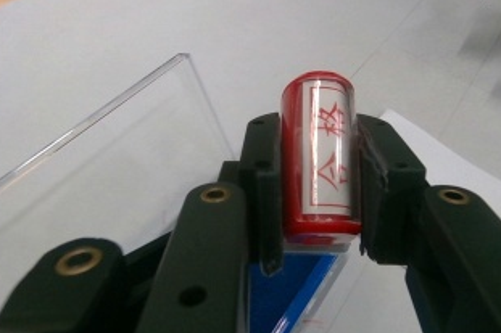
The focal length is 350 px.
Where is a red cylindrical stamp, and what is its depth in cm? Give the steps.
Position in the image: (321, 185)
Opposite edges: (317, 71), (322, 245)
Size in pixels = sqrt((322 - 317)**2 + (245 - 71)**2) = 174 px
Real size ~ 5.2 cm
Distance from the camera = focal length * real size / size in pixels = 350 * 5.2 / 174 = 10.5 cm
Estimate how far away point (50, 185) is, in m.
0.226
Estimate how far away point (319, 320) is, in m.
0.197
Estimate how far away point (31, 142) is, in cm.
24.1
